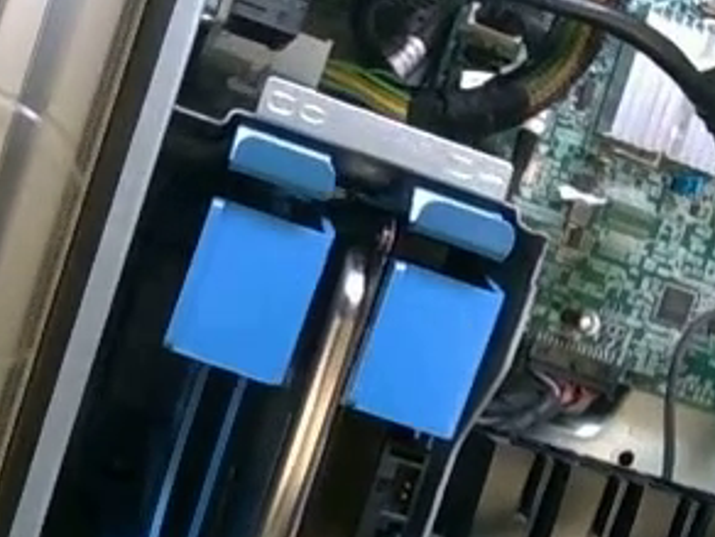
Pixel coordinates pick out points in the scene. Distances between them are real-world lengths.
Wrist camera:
The distance of the point at (202, 219) from the point at (625, 430) is about 0.230 m.
The distance of the point at (650, 530) from the point at (290, 248) is about 0.141 m.
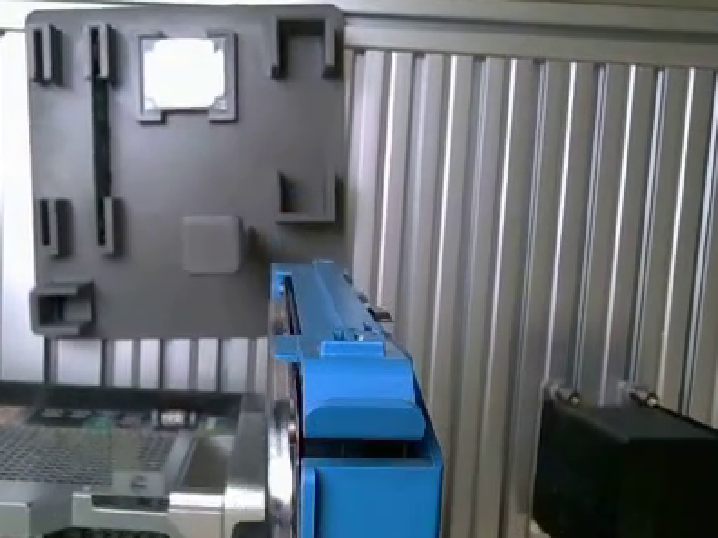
The distance of the point at (539, 19) from the point at (408, 247) is about 0.173 m.
The distance of the point at (657, 58) from the point at (675, 506) is about 0.285 m.
